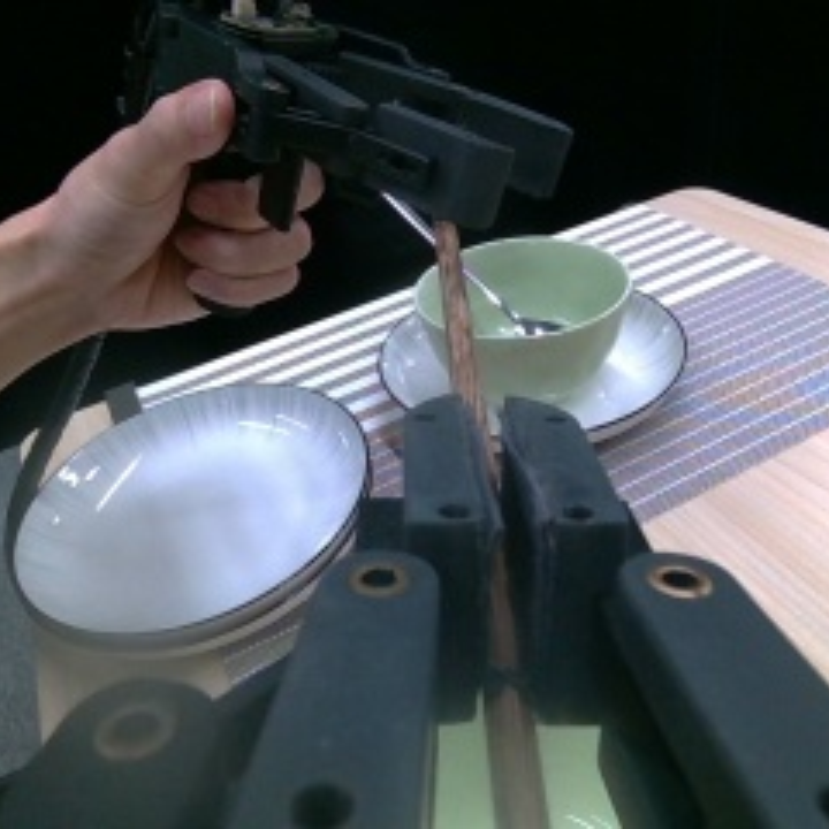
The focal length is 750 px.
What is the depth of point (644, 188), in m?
1.814
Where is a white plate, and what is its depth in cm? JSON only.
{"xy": [191, 516], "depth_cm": 40.1}
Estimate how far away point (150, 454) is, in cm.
42.9
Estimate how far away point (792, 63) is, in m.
1.377
